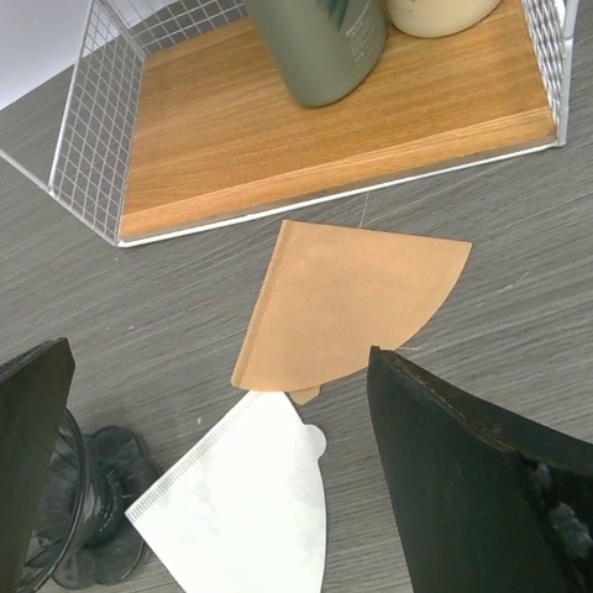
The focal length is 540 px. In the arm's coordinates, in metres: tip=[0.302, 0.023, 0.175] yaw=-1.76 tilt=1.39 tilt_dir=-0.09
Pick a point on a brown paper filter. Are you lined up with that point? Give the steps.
Brown paper filter: pixel (360, 283)
Where the gripper would land if lowered vertically: (367, 459)
Gap right in the picture ≈ 0.008 m
Gap up in the picture ≈ 0.099 m
Picture right, in the arm's axes = (cos(yaw), sin(yaw)) = (cos(-1.76), sin(-1.76)) = (-0.188, -0.982)
Picture up, in the arm's axes = (-sin(yaw), cos(yaw)) = (0.982, -0.188)
Move = gap right × picture right + gap up × picture up = 0.008 × (-0.188, -0.982) + 0.099 × (0.982, -0.188) = (0.096, -0.026) m
Goal = tip + move = (0.302, 0.023) + (0.096, -0.026) = (0.398, -0.003) m
Length of the move = √(0.096² + (-0.026)²) = 0.099 m
Lined up (within 0.02 m)? 0.099 ≥ 0.02, so no
